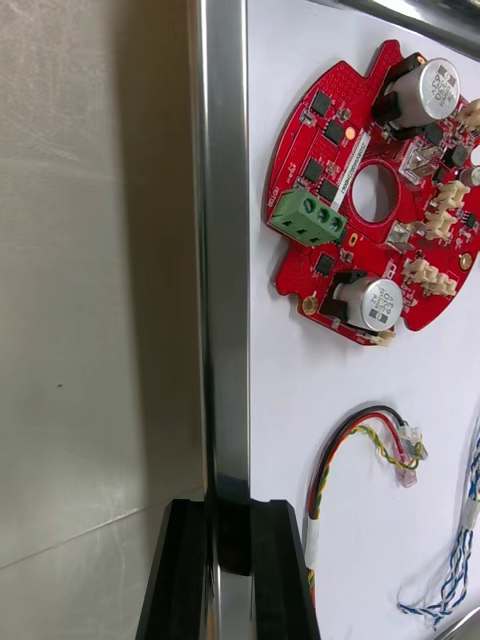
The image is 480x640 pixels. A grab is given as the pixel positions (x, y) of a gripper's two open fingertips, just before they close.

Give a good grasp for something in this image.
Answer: [[340, 356], [370, 236]]

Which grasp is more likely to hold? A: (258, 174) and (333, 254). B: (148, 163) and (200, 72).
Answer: A

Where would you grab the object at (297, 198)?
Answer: [[270, 268], [324, 173]]

